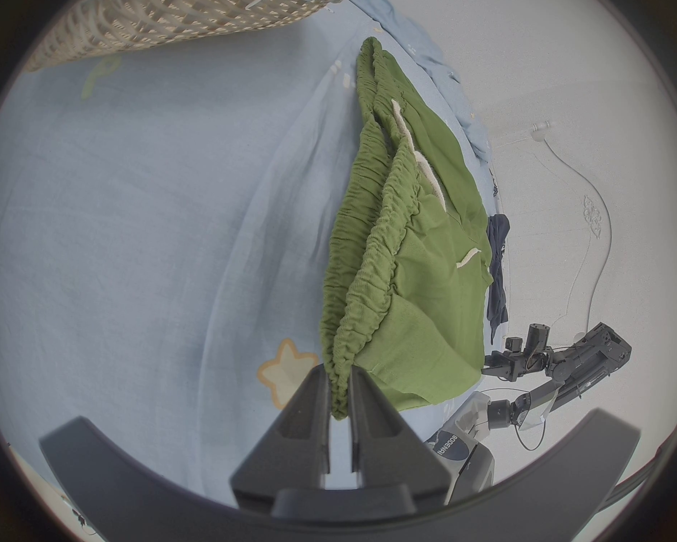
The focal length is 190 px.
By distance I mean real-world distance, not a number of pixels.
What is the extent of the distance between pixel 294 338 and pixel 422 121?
0.686ft

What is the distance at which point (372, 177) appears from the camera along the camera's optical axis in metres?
0.11

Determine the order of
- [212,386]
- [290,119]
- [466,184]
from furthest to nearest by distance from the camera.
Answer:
[466,184], [290,119], [212,386]

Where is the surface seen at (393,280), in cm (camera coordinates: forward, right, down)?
(10.2, 3.1, 0.5)

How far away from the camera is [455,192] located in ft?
0.61

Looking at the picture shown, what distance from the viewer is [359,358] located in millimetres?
94

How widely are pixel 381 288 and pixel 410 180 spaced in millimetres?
69

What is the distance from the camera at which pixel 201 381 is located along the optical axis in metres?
0.06

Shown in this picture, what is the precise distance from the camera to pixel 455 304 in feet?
0.47

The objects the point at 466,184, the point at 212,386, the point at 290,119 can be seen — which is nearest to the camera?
the point at 212,386

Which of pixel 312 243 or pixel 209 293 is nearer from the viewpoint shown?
pixel 209 293

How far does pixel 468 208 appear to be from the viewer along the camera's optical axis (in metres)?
0.21

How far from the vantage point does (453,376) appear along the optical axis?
5.58 inches

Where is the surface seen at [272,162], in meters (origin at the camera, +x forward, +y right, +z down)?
(0.092, -0.037, -0.060)

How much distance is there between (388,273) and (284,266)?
5.3cm

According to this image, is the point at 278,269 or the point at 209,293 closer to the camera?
the point at 209,293

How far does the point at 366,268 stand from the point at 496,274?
0.66 meters

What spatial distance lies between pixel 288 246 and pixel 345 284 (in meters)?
0.04

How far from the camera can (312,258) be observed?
10.5 centimetres

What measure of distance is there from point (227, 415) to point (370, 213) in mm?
134

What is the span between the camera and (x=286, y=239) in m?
0.10

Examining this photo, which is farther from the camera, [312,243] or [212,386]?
[312,243]

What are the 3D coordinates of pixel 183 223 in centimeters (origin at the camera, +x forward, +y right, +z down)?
(6.5, -6.7, -2.1)
